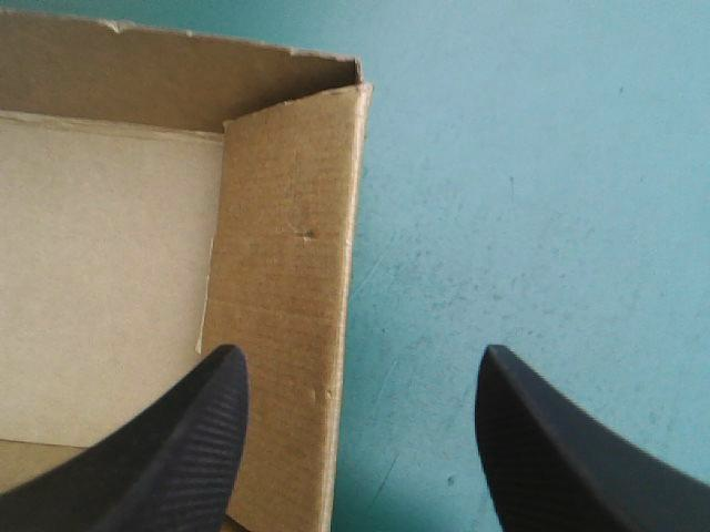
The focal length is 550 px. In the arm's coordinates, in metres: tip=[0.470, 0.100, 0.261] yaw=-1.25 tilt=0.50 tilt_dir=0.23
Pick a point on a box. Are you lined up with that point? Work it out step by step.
Box: at (181, 165)
Where the gripper would land: (337, 341)
Offset right in the image ≈ -0.087 m
Offset up in the image ≈ 0.092 m
Image right, in the arm's axes = (cos(yaw), sin(yaw)) = (cos(-1.25), sin(-1.25)) = (0.315, -0.949)
Image up, in the arm's axes = (-sin(yaw), cos(yaw)) = (0.949, 0.315)
Move = offset right × image right + offset up × image up = -0.087 × (0.315, -0.949) + 0.092 × (0.949, 0.315) = (0.060, 0.112) m
New position = tip + move = (0.470, 0.100) + (0.060, 0.112) = (0.530, 0.212) m
Distance to move = √(0.060² + 0.112²) = 0.127 m
Lined up (within 0.02 m)? 0.127 ≥ 0.02, so no
